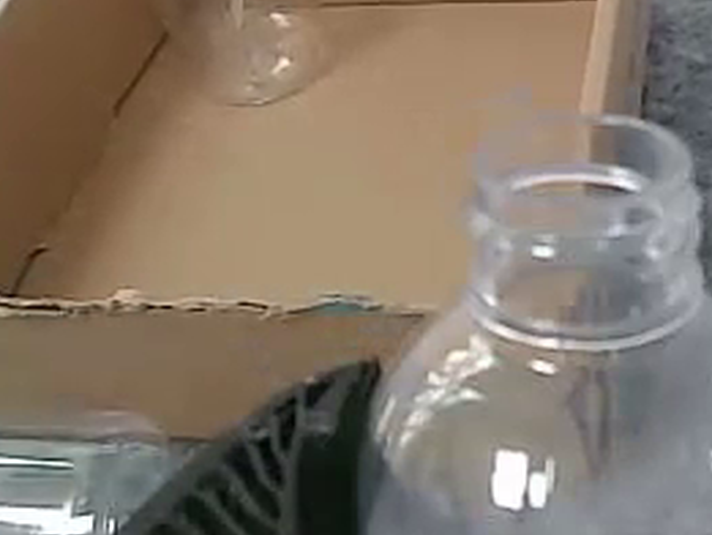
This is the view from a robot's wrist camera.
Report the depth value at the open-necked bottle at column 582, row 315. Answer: Around 110 mm.
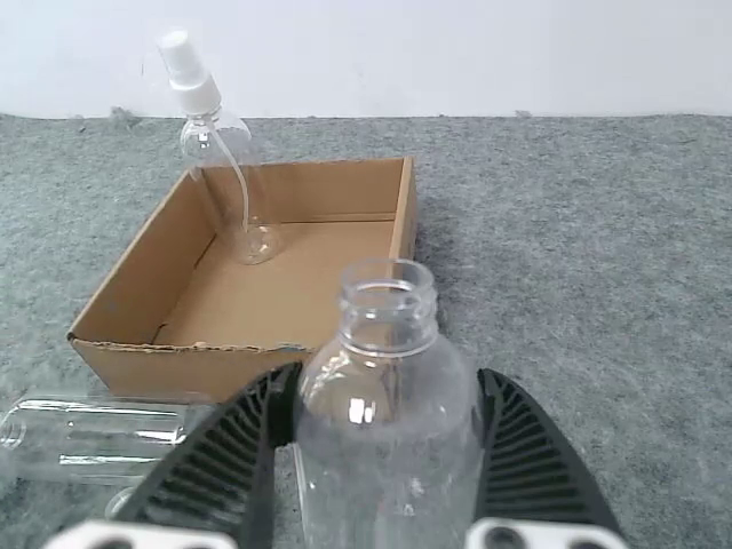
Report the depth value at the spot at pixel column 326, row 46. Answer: Around 442 mm.
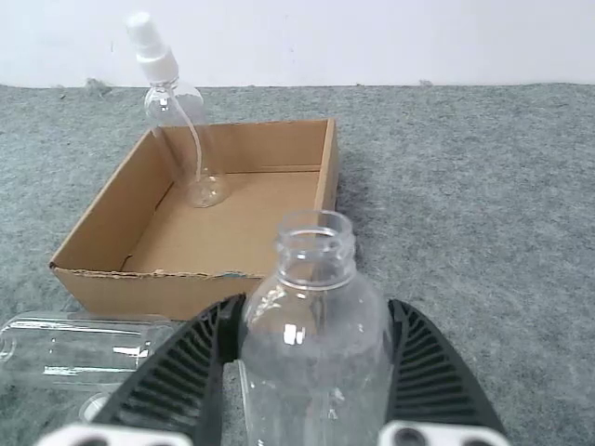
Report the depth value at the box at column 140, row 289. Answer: Around 239 mm.
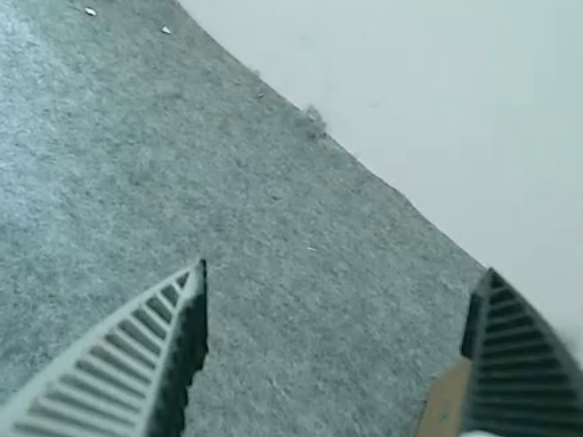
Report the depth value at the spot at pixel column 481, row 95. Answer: Around 408 mm.
